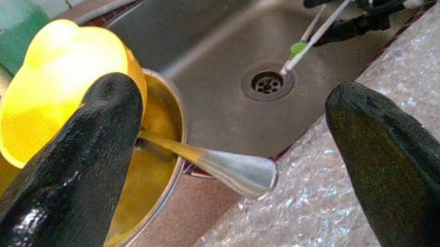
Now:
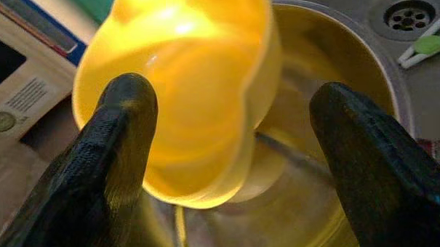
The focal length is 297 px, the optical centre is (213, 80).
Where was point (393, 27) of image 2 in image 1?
[258, 90]
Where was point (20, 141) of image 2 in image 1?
out of view
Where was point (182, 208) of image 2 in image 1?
hidden
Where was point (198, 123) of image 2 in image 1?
hidden
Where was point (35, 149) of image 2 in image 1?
out of view
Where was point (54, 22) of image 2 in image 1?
out of view
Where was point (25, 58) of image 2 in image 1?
out of view
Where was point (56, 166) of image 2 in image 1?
on the gripper
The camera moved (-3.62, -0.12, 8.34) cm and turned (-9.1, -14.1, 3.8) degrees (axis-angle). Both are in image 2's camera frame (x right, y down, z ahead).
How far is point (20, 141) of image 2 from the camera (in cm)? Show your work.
In image 1: out of view, so can't triangulate
Depth by eye ≈ 24.3 cm
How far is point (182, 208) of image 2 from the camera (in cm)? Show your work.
In image 1: hidden, so can't triangulate
Depth by eye ≈ 15.1 cm
